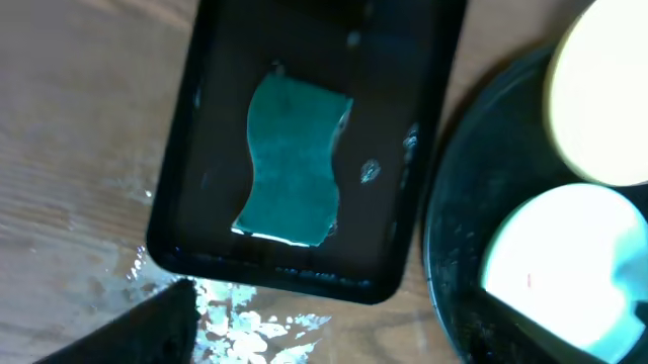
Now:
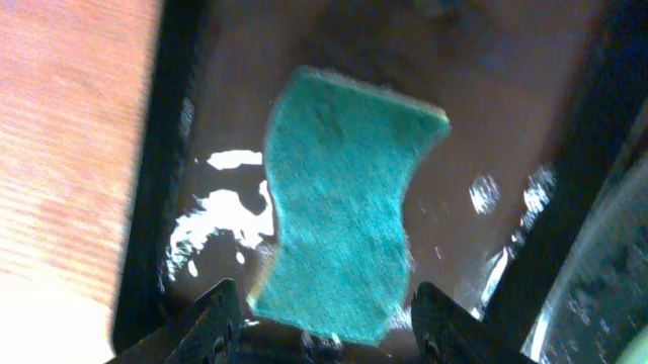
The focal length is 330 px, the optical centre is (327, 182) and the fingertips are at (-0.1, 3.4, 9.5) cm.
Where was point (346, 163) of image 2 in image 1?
[296, 128]
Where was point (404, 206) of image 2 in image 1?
[333, 159]
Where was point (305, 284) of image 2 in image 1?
[271, 206]
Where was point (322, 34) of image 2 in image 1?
[282, 55]
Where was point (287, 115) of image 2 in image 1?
[260, 100]
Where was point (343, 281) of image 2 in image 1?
[296, 203]
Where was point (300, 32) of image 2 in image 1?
[268, 54]
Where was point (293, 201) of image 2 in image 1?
[264, 152]
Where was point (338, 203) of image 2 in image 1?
[292, 153]
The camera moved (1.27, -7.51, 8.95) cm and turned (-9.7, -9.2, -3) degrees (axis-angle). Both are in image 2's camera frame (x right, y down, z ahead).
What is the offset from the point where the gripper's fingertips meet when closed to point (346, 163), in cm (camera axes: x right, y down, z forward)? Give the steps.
Match in image 1: (296, 128)
Lens distortion: small
Corrected for the turn = (296, 128) rotated by (9.7, 9.2, 3) degrees = (354, 68)
Shift in y = 68 − 163 = -95 px
Pixels from centre = 68 − 182 = -114 px
Depth = (focal length × move down − pixels from centre × move ahead) / shift = (330 × (-7.51) − (-114) × 8.95) / (-95) = (-2478.3 − (-1020.3)) / (-95) = -1458 / (-95) = 15.3 cm
Right of the camera = (x − centre x) × depth / focal length = (346 − 327) × 15.3 / 330 = 0.9 cm
Down from the camera = (y − centre y) × depth / focal length = (163 − 182) × 15.3 / 330 = -0.9 cm
Offset = (right, down, depth) − fingertips = (0.9, -0.9, 15.3) − (-0.1, 3.4, 9.5) = (1.0, -4.3, 5.8) cm
Is that point where the fingertips would close? no
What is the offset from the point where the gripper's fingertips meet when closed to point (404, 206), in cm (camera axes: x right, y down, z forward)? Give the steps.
Match in image 1: (333, 159)
Lens distortion: small
Corrected for the turn = (333, 159) rotated by (9.7, 9.2, 3) degrees = (390, 102)
Shift in y = 102 − 206 = -104 px
Pixels from centre = 102 − 182 = -80 px
Depth = (focal length × move down − pixels from centre × move ahead) / shift = (330 × (-7.51) − (-80) × 8.95) / (-104) = (-2478.3 − (-716)) / (-104) = -1762.3 / (-104) = 16.9 cm
Right of the camera = (x − centre x) × depth / focal length = (404 − 327) × 16.9 / 330 = 3.9 cm
Down from the camera = (y − centre y) × depth / focal length = (206 − 182) × 16.9 / 330 = 1.2 cm
Offset = (right, down, depth) − fingertips = (3.9, 1.2, 16.9) − (-0.1, 3.4, 9.5) = (4.0, -2.2, 7.4) cm
Is that point where the fingertips would close? no
